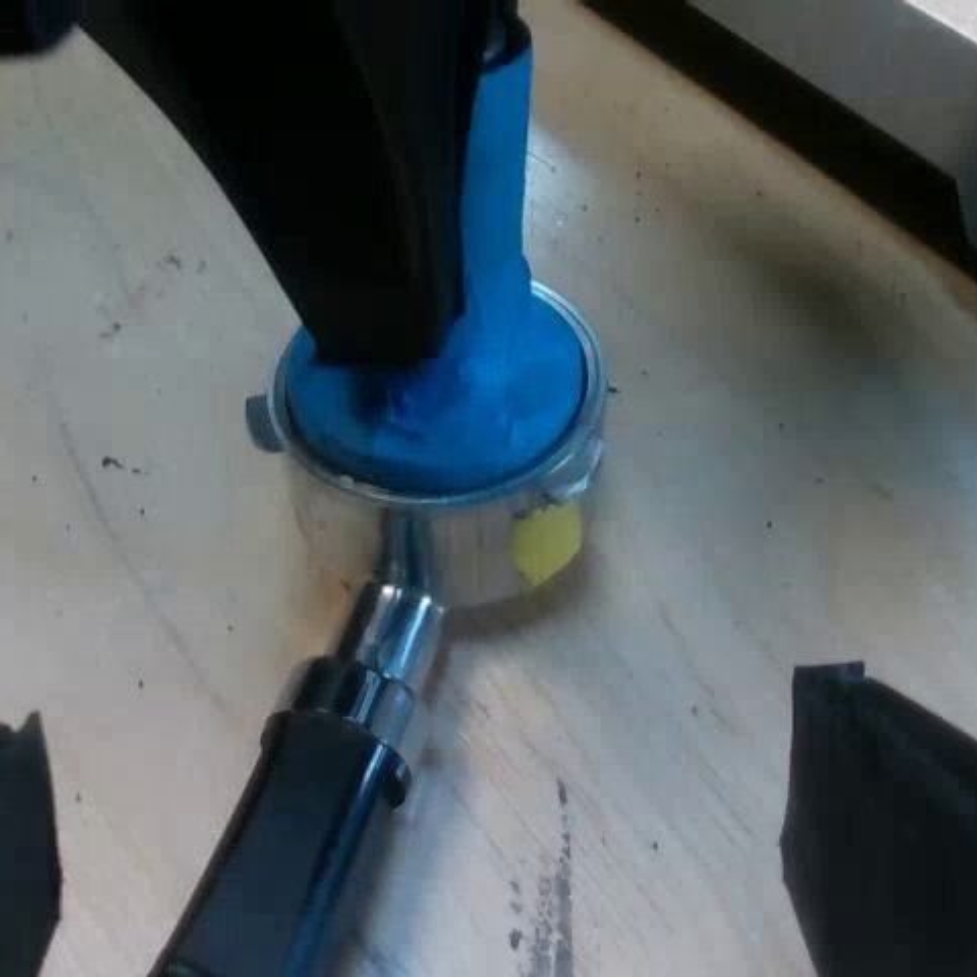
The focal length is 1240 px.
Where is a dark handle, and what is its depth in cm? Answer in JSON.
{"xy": [283, 884], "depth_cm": 18.4}
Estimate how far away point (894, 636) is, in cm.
22.9
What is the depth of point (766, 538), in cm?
24.1
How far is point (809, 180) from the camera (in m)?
0.29
